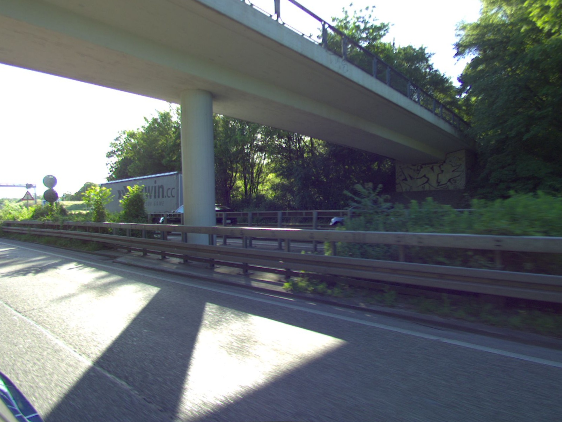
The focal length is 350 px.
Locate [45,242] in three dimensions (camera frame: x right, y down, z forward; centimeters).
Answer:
(-1192, 155, 1777)

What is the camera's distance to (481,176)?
842 inches

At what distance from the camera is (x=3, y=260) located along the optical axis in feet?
40.3

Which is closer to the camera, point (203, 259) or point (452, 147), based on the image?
point (203, 259)

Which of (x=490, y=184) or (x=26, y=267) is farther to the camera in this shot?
(x=490, y=184)

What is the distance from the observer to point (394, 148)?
21.7m

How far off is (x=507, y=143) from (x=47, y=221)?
27789 mm

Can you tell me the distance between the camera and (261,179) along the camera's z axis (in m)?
35.6

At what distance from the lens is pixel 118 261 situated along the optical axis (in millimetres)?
11007

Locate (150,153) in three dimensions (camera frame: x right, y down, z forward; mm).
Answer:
(-15833, -6796, 42493)

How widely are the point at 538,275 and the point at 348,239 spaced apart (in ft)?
8.72

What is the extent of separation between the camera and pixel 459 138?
22.6 metres

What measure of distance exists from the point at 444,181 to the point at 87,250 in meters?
24.0

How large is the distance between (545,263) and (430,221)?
2644mm

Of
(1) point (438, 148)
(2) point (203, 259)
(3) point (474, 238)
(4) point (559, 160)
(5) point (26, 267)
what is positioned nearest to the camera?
(3) point (474, 238)

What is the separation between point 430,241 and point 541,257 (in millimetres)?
1345

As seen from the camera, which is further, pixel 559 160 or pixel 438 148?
pixel 438 148

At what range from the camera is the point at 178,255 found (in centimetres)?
995

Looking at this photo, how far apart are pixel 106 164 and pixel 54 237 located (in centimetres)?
5385

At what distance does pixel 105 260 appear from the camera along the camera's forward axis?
11919 millimetres

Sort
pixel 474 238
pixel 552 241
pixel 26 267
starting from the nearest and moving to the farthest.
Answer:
pixel 552 241
pixel 474 238
pixel 26 267

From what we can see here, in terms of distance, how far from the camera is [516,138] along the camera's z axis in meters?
21.8

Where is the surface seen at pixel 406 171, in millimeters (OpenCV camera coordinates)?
(10261, -3086, 28500)
